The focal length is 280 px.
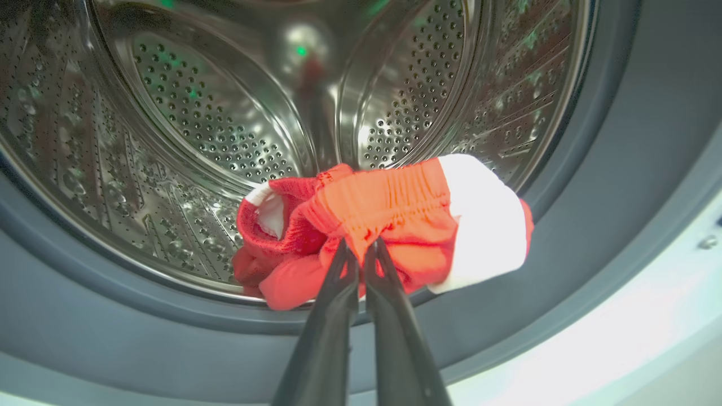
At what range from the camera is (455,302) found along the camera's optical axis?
168 millimetres

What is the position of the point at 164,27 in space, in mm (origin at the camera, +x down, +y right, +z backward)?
(-187, -215, -288)

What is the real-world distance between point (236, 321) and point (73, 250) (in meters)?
0.119

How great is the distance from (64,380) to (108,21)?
31.7cm

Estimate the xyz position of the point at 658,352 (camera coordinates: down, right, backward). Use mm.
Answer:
(87, 166, -141)

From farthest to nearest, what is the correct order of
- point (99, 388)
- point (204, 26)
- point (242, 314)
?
point (204, 26) → point (242, 314) → point (99, 388)

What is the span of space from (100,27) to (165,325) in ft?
0.966

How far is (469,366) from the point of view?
0.146 m

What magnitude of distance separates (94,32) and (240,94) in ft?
0.492

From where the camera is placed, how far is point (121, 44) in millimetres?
276

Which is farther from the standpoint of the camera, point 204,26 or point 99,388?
point 204,26

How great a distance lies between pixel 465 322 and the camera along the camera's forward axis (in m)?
0.156

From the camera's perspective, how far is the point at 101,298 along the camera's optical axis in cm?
17.2

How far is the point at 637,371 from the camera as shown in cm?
14.8

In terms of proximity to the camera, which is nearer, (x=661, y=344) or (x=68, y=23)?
(x=661, y=344)

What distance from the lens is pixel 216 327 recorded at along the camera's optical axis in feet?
0.671

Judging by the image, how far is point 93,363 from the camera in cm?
14.3
